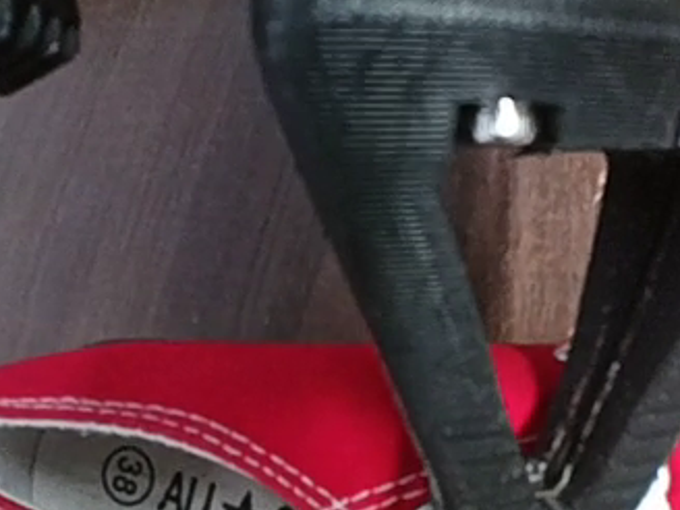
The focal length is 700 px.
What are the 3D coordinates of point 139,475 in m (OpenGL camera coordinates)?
(-0.034, -0.037, -0.111)

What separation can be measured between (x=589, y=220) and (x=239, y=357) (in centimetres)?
8.6

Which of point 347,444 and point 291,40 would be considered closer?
point 291,40

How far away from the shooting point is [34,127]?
218 millimetres

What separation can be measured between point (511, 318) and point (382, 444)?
6.1cm

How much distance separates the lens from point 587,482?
78 millimetres

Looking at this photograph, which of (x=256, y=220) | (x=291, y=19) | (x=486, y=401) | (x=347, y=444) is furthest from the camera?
(x=256, y=220)

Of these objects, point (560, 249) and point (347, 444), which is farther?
point (560, 249)

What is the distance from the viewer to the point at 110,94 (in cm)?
21.2

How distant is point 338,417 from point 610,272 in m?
0.045

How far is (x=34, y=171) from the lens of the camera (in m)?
0.211

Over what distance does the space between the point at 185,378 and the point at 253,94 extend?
0.338 feet

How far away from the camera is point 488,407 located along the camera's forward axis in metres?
0.070

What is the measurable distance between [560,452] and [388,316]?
39 mm

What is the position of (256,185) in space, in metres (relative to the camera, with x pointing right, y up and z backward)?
(-0.022, 0.018, -0.182)

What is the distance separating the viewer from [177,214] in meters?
0.187

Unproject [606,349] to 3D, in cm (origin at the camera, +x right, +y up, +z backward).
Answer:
(3.4, -1.2, -8.4)

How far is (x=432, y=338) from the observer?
65 millimetres

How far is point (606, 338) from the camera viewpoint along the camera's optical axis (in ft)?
0.277

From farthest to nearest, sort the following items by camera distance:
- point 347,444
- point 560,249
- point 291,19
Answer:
1. point 560,249
2. point 347,444
3. point 291,19

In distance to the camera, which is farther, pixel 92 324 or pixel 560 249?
pixel 92 324

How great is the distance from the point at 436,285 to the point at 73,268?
156 millimetres

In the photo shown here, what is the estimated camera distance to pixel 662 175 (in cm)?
8.1
